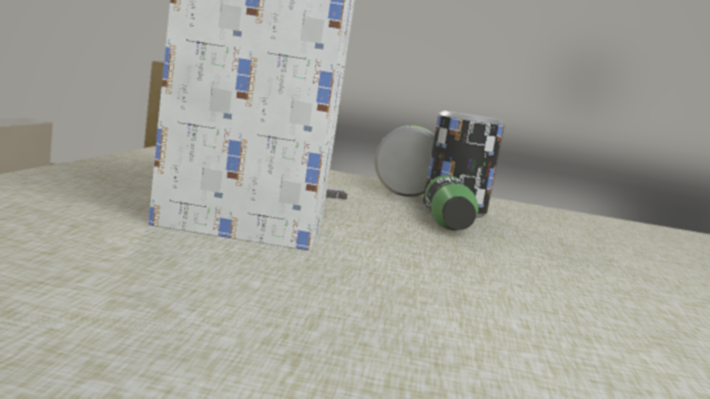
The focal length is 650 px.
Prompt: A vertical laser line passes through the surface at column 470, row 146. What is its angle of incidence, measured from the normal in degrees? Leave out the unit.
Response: 90

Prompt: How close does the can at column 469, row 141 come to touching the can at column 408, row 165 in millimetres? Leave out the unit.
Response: 4

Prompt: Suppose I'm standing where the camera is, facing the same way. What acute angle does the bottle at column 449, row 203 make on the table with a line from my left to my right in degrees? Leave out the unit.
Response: 90

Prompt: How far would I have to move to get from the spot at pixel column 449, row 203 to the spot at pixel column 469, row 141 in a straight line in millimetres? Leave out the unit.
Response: 121

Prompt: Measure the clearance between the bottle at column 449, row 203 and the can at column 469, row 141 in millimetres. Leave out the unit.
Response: 6

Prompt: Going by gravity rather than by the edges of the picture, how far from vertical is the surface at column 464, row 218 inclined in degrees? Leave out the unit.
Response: 0

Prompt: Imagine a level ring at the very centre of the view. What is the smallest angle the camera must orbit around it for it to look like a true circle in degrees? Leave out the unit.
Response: 80

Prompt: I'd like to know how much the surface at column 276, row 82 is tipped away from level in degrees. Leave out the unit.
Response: 90

